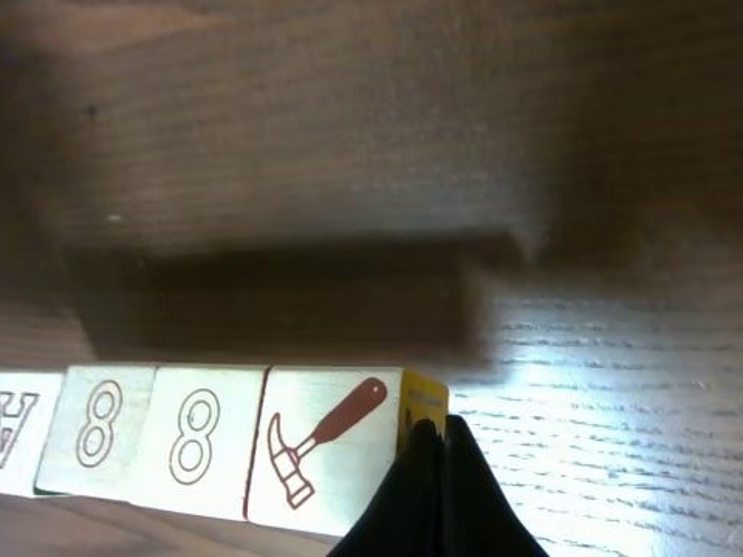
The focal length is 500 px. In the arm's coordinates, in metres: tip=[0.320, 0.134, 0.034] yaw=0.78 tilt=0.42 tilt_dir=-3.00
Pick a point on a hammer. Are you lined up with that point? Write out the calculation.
Hammer: pixel (366, 396)
Spot straight below the gripper: (479, 379)
Gap right in the image ≈ -0.012 m
Gap up in the image ≈ 0.011 m (measured parallel to the ground, though from here the point appears below the landing spot)
Image right, in the arm's axes = (cos(yaw), sin(yaw)) = (cos(0.78), sin(0.78)) = (0.711, 0.703)
Image up, in the arm's axes = (-sin(yaw), cos(yaw)) = (-0.703, 0.711)
Move = gap right * image right + gap up * image up = -0.012 * (0.711, 0.703) + 0.011 * (-0.703, 0.711) = (-0.016, -0.001) m
New position = tip + move = (0.320, 0.134) + (-0.016, -0.001) = (0.304, 0.133) m
Length of the move = sqrt((-0.016)^2 + (-0.001)^2) = 0.016 m
Lined up (within 0.02 m)? 0.016 < 0.02, so yes
